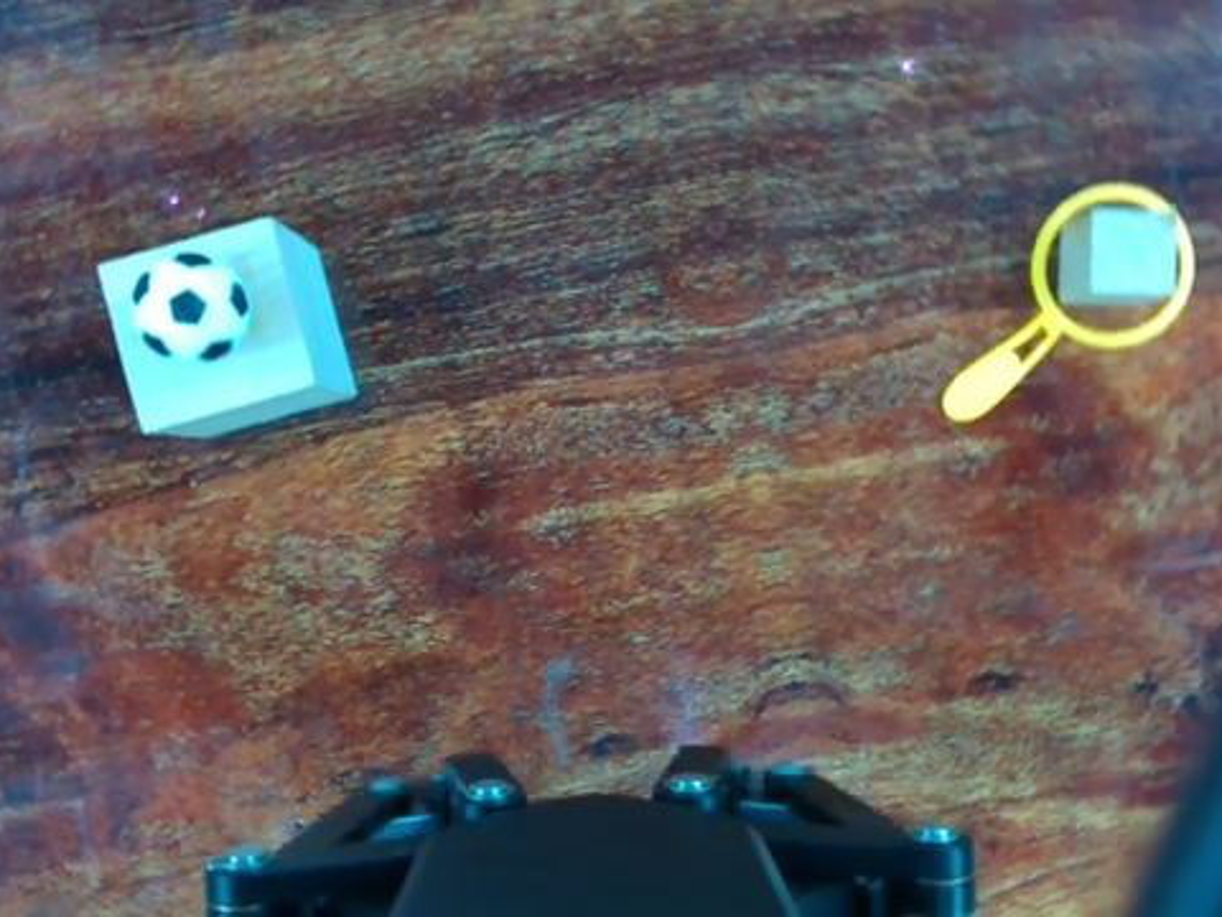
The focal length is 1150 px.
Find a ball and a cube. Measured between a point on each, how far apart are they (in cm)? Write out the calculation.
Ball: pixel (189, 294), depth ~ 35.4 cm
Cube: pixel (278, 378), depth ~ 38.5 cm
Gap in the image plane ~ 3.0 cm
Depth gap = 38.5 - 35.4 = 3.1 cm
Straight-line distance = sqrt(gap in the image plane**2 + depth gap**2) = sqrt(3.0**2 + 3.1**2) = 4.3 cm
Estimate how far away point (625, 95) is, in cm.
44.3
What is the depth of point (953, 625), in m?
0.444
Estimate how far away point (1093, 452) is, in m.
0.442
